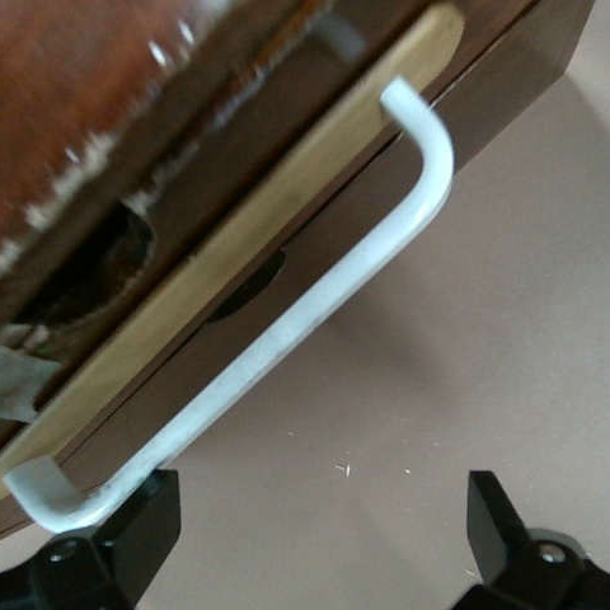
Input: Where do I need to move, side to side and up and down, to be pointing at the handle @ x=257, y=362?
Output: 1.3 centimetres left / 5.3 centimetres up
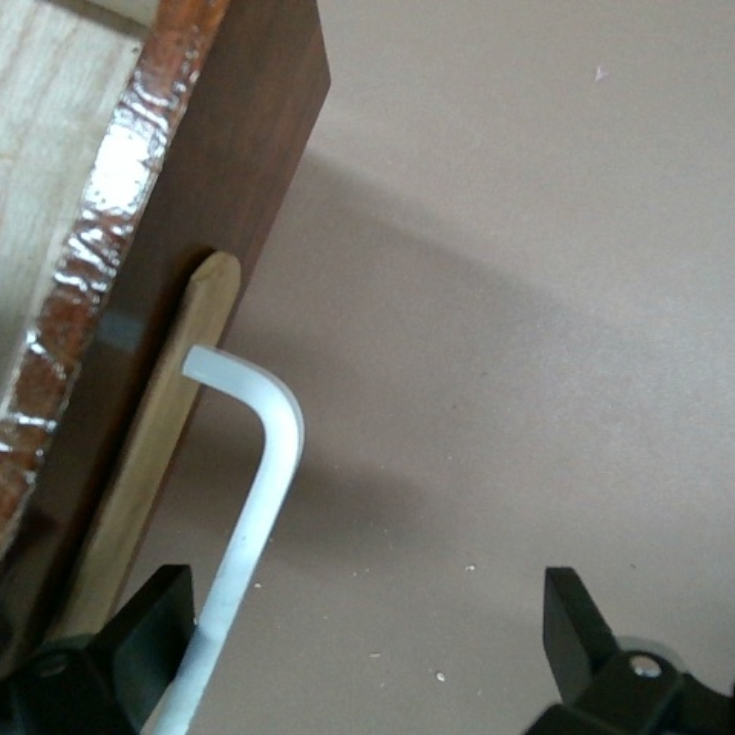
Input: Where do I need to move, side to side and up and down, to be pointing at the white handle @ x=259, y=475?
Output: 2.1 centimetres left / 4.4 centimetres up
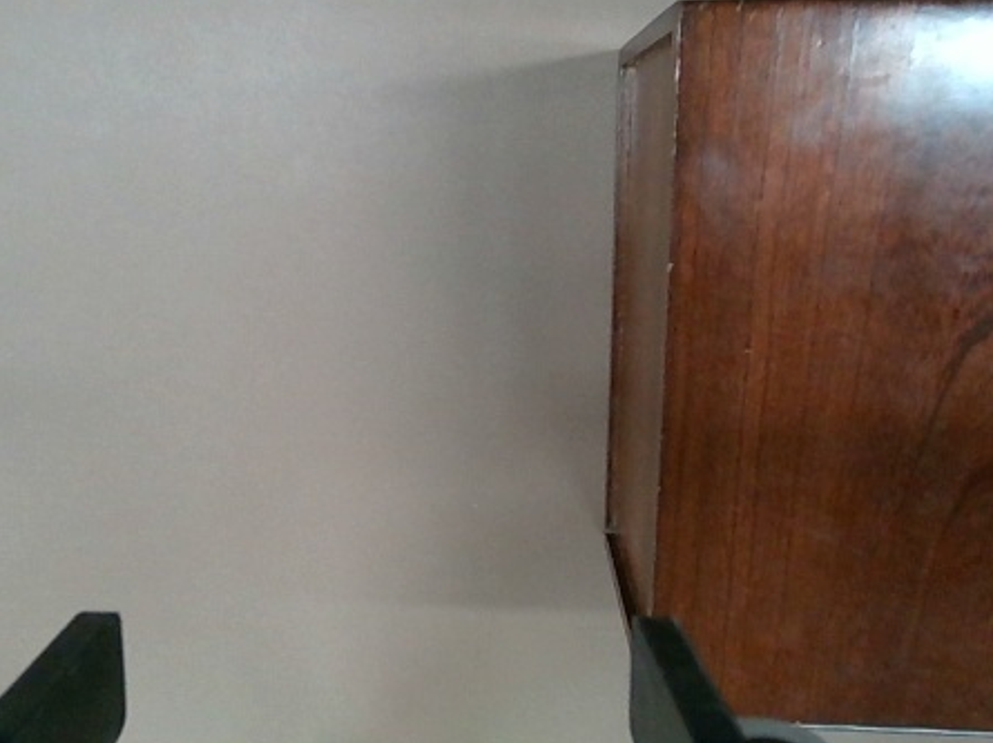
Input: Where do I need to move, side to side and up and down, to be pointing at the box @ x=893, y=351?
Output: 21.6 centimetres right / 3.6 centimetres up
